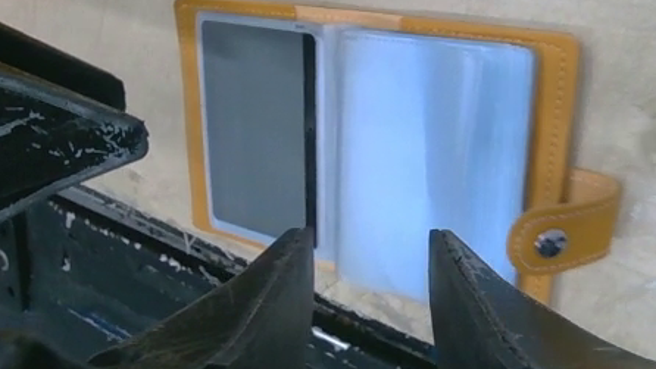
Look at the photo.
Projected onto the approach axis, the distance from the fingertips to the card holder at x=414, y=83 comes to 8 centimetres.
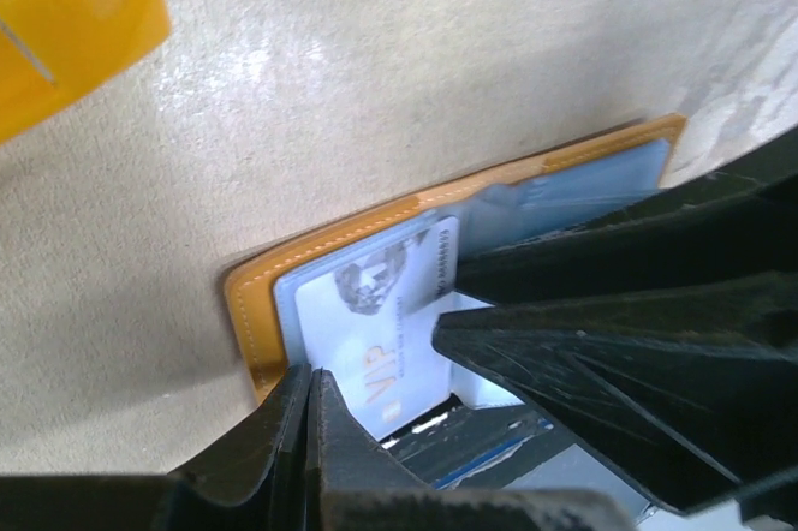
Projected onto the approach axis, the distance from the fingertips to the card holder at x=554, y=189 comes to 5 centimetres.
